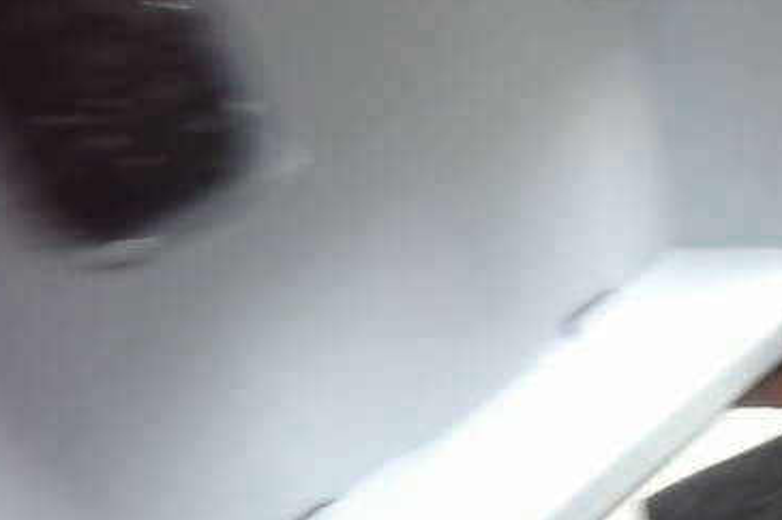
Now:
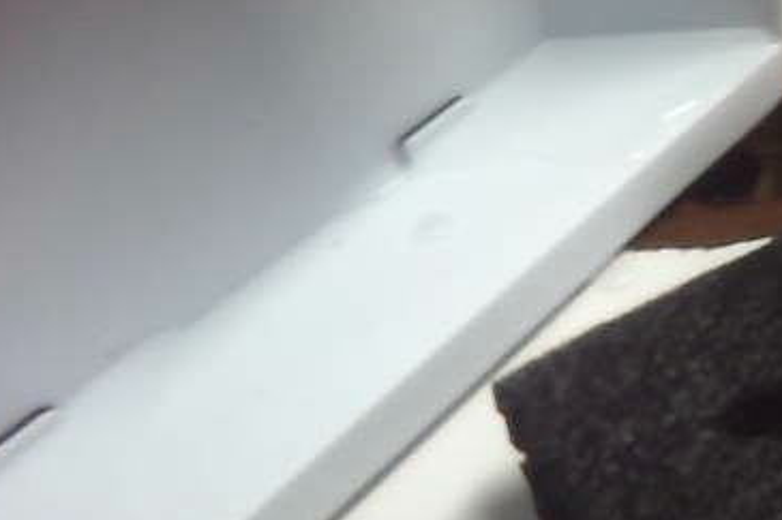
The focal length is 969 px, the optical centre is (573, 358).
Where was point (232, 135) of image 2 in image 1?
[465, 320]
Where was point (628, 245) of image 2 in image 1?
[735, 403]
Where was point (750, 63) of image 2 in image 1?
out of view
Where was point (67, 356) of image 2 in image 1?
[348, 465]
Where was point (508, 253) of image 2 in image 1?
[646, 407]
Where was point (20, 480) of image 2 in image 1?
out of view
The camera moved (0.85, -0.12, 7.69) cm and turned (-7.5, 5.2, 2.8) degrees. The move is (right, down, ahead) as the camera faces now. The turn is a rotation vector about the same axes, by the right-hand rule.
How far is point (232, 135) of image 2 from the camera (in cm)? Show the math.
In image 1: (465, 320)
Lens distortion: small
Without the rotation = (465, 320) rotated by (7.5, -5.2, -2.8) degrees = (368, 198)
Shift in x = 368 − 232 = 136 px
Pixels from centre = 368 − 573 = -205 px
Depth = (focal length × move right − pixels from centre × move ahead) ÷ shift = (969 × 0.85 − (-205) × 7.69) ÷ 136 = (823.65 − (-1576.45)) ÷ 136 = 2400.1 ÷ 136 = 17.6 cm
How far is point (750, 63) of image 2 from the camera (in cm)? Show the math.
In image 1: out of view, so can't triangulate
Depth ≈ 21.3 cm
